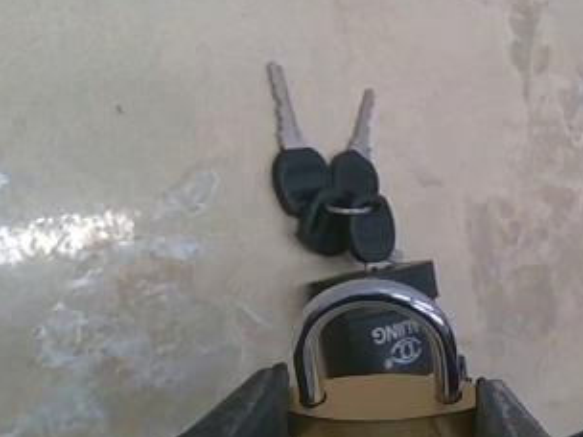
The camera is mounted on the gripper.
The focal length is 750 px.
the spot at pixel [246, 399] distance from lens (centimeters) = 12.7
the spot at pixel [68, 416] distance to camera (centimeters) = 24.1
camera range to the spot at pixel [167, 349] (centimeters) = 26.5
the spot at pixel [319, 246] or the spot at pixel [470, 33] farther away = spot at pixel [470, 33]
viewer distance to the spot at pixel [188, 115] (centimeters) = 28.7
the spot at pixel [263, 263] z distance from camera (centimeters) = 29.5
the spot at pixel [319, 246] to the spot at pixel [263, 263] straight line (centimeters) = 2.4
